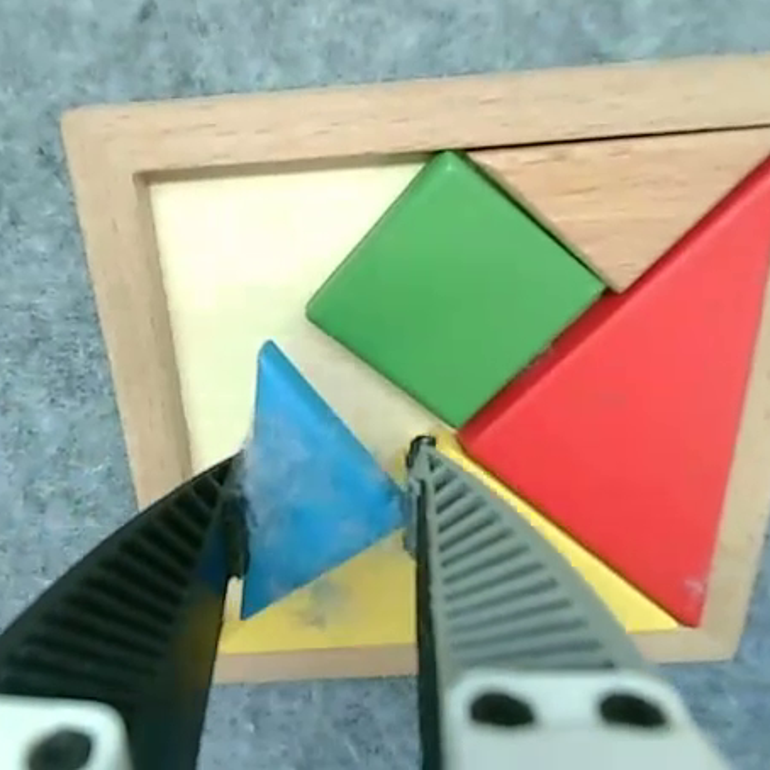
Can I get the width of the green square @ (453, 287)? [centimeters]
The green square @ (453, 287): about 3.5 cm.

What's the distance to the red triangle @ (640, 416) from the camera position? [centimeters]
Around 13.4 cm.

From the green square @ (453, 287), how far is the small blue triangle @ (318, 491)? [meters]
About 0.040 m, straight-line.

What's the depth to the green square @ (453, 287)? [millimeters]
Maybe 125 mm.

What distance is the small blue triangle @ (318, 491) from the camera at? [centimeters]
I'd say 11.5 cm.

